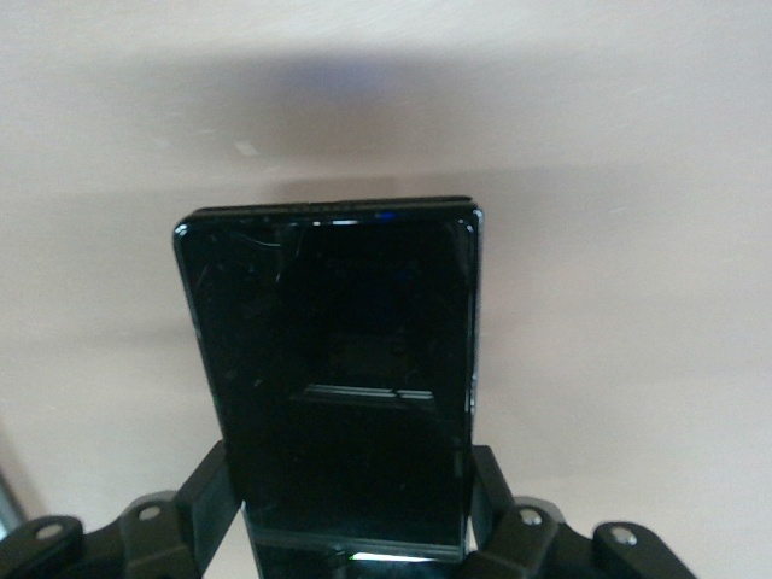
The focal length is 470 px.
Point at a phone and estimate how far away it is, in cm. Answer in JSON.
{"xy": [333, 310], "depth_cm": 11.0}
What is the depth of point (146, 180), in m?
0.16
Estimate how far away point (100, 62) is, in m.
0.14
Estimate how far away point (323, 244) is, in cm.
10.3
